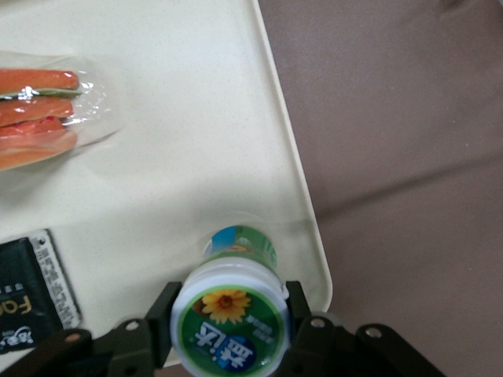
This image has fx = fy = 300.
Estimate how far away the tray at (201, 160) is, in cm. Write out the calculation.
True span ≈ 19.5 cm
Edge pixels: (17, 168), (301, 168)
Span in the image = 301 - 17 = 284 px
Distance from the camera = focal length * true span / span in the image = 300 * 19.5 / 284 = 20.6 cm
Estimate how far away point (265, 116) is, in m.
0.20
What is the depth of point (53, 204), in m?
0.21
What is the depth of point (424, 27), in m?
0.19
